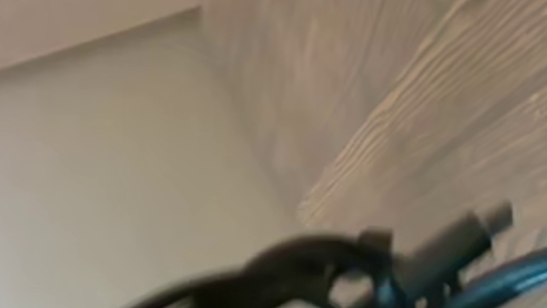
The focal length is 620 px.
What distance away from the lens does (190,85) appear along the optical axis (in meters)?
1.123

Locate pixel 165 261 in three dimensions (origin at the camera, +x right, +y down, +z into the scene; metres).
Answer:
(-0.175, 0.177, 1.033)

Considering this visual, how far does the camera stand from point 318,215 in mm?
925

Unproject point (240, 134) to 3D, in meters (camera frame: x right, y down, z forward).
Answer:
(-0.056, -0.032, 1.110)

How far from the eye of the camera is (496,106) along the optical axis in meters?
0.417

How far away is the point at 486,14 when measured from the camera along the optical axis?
0.390 metres

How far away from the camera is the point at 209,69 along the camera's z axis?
1.135 m

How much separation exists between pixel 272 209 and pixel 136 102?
29.6cm

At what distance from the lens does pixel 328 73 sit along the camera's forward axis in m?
0.675

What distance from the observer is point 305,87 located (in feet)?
2.484

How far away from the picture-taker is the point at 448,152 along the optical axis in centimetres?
50.1

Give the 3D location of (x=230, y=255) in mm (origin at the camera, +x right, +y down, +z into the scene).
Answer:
(-70, 171, 1047)

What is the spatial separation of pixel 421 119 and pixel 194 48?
691 millimetres

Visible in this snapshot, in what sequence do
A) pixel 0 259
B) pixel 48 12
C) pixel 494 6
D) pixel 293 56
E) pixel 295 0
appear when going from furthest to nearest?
1. pixel 0 259
2. pixel 48 12
3. pixel 293 56
4. pixel 295 0
5. pixel 494 6

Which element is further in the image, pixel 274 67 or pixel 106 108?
pixel 106 108

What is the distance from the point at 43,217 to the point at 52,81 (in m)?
0.231

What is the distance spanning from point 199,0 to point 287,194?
0.350 meters

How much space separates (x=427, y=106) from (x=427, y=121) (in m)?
0.015

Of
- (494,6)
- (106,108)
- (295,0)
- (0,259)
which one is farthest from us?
(106,108)

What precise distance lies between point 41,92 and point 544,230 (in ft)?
2.927

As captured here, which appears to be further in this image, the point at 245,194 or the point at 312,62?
the point at 245,194

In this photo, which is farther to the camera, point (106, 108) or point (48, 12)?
point (106, 108)

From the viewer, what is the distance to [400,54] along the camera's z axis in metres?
0.512
